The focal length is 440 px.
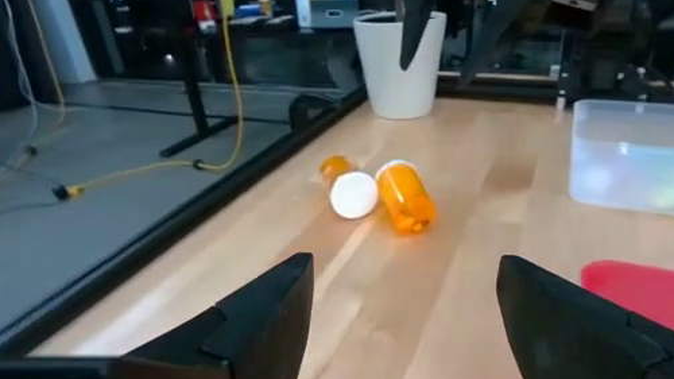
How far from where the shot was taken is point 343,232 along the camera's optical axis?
400 mm

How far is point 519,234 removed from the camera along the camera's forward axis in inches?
14.71

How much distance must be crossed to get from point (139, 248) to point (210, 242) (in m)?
0.059

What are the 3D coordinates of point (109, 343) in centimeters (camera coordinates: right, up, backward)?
(-15.4, -10.4, -30.3)

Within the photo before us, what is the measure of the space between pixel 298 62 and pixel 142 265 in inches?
130.23

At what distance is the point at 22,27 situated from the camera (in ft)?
12.108

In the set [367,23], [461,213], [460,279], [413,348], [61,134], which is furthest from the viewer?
[61,134]

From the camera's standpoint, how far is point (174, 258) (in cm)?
38.6

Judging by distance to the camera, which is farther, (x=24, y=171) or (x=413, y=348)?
(x=24, y=171)

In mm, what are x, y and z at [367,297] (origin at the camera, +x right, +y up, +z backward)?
(23, -80, -320)

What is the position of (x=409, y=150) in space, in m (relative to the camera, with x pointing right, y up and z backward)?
(0.093, 0.050, -0.553)

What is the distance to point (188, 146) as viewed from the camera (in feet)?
9.143

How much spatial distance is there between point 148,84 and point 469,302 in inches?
177.84

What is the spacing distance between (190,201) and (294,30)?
5.475 feet

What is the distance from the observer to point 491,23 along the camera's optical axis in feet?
0.934

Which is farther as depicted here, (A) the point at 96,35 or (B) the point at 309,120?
(A) the point at 96,35

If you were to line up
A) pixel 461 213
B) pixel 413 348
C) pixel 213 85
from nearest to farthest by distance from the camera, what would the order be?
pixel 413 348 < pixel 461 213 < pixel 213 85

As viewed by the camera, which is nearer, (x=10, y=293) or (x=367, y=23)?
(x=367, y=23)

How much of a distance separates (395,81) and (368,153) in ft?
0.440

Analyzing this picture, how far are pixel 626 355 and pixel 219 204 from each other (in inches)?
16.70

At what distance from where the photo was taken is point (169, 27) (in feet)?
7.627

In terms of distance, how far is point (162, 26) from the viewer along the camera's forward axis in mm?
2331

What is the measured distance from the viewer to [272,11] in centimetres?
218.5
